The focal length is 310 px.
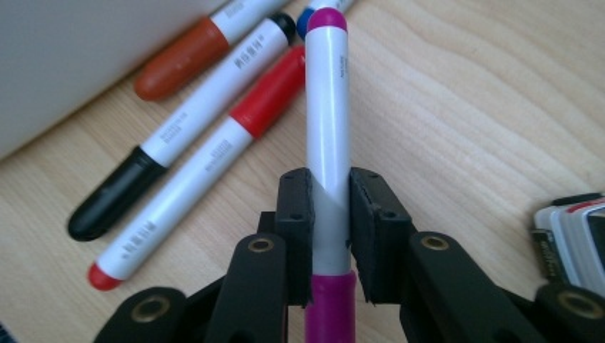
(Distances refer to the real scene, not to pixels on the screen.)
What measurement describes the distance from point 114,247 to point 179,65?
82mm

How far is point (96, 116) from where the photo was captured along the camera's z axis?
0.148 metres

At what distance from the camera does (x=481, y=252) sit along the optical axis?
133mm

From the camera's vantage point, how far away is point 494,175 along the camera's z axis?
138 mm

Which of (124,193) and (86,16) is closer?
(86,16)

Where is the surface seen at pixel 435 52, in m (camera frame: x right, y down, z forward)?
(0.065, -0.058, 0.149)

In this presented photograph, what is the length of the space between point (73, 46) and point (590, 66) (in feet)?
0.732

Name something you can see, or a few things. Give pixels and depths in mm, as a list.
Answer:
- black marker [177,129]: 130 mm
- red marker [207,159]: 131 mm
- worktop [487,107]: 144 mm
- purple-capped marker [326,107]: 100 mm

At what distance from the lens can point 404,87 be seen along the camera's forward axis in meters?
0.146

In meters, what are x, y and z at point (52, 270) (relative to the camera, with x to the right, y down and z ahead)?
(-0.111, 0.044, 0.136)

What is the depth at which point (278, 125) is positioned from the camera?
0.475ft

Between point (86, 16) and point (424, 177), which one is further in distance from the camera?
point (424, 177)

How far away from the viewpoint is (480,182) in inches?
5.43

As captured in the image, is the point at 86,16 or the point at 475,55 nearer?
the point at 86,16

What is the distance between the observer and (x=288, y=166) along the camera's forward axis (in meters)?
0.141

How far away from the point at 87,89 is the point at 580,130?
0.725ft

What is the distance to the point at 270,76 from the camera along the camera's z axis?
0.441ft

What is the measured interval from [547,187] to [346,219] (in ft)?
0.340
